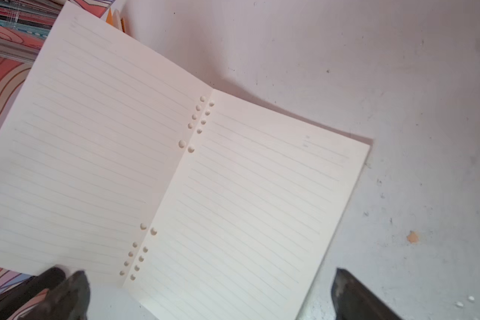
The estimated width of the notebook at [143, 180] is 27.2 cm.
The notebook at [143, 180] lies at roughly 26.9 cm from the camera.
